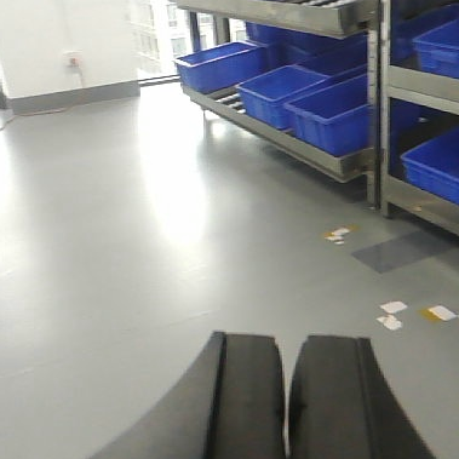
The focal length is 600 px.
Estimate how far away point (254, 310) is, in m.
1.751
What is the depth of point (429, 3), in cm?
211.8
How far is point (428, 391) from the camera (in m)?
1.389
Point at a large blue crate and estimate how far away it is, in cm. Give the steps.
Pixel: (217, 68)
Edge pixels: (181, 78), (267, 53)
Size in pixels = sqrt((267 - 181)^2 + (78 - 53)^2) = 90 px
Actual size ≈ 51.3 cm
Depth = focal length * actual size / size in pixels = 600 * 51.3 / 90 = 342.0 cm
